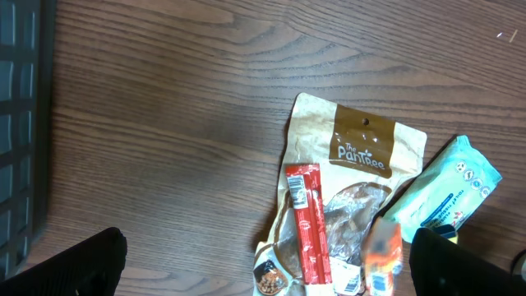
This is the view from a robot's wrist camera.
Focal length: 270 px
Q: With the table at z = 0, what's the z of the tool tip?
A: 7.3 inches
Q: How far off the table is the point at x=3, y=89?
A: 2.7 inches
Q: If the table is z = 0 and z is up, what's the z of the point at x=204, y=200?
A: 0.0 inches
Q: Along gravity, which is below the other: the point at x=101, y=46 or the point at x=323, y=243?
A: the point at x=101, y=46
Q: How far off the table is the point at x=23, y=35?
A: 2.0 inches
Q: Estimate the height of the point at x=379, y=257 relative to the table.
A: 2.0 inches
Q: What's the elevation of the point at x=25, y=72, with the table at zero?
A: 1.9 inches
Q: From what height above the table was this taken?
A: 10.6 inches
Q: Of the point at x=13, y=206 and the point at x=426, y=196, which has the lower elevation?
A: the point at x=426, y=196
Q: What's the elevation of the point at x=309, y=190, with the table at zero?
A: 1.3 inches
